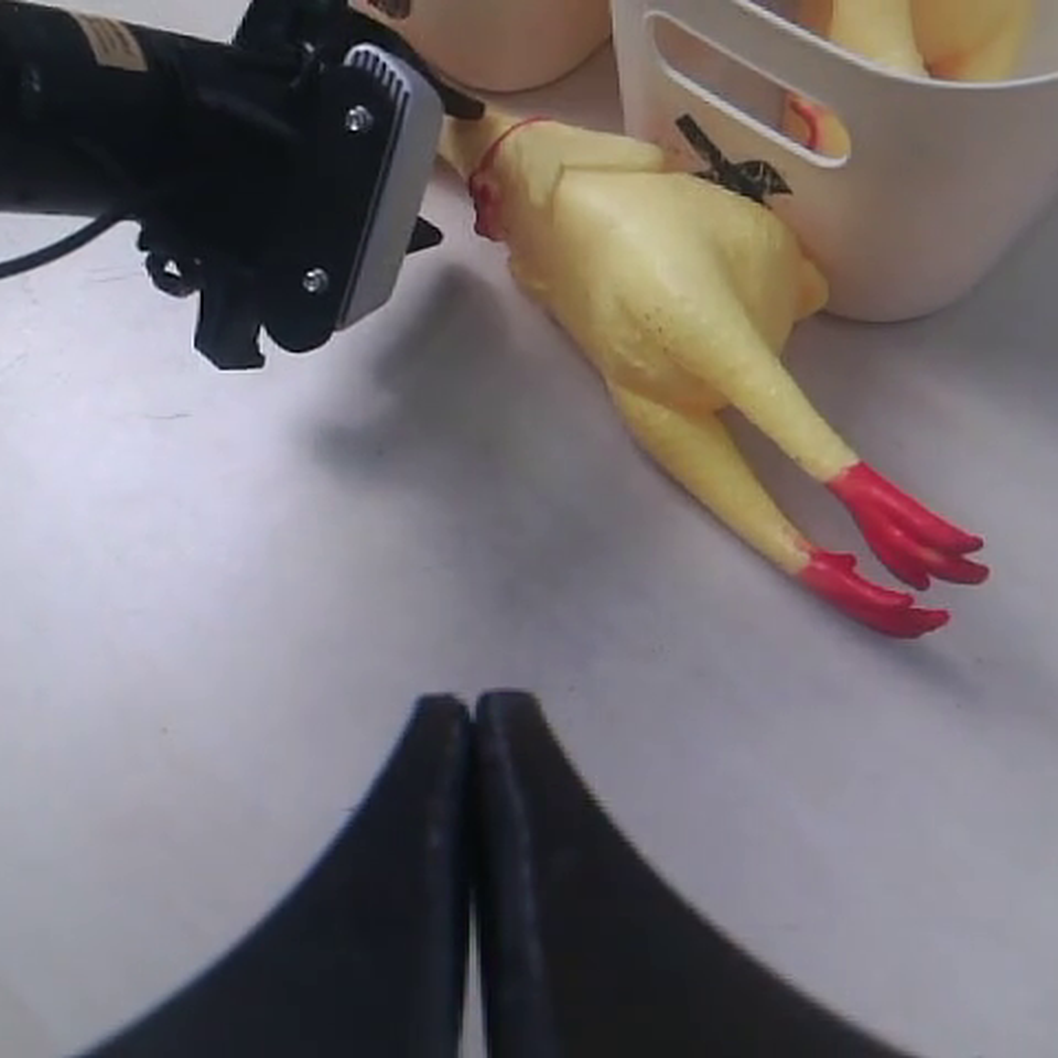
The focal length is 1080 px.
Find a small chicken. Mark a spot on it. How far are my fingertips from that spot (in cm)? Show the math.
Where the fingertips would meet: pixel (486, 787), depth ≈ 12.0 cm
Small chicken: pixel (679, 285), depth ≈ 34.6 cm
Forward = object depth - fingertip depth = 34.6 - 12.0 = 22.6 cm
Right of the fingertips ≈ 6.5 cm
Down from the fingertips ≈ -9.6 cm
Total distance = sqrt(forward^2 + right^2 + down^2) = sqrt(22.6^2 + 6.5^2 + (-9.6)^2) = 25.4 cm
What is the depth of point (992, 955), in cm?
33.5
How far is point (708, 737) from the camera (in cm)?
37.4
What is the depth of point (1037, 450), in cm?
39.5
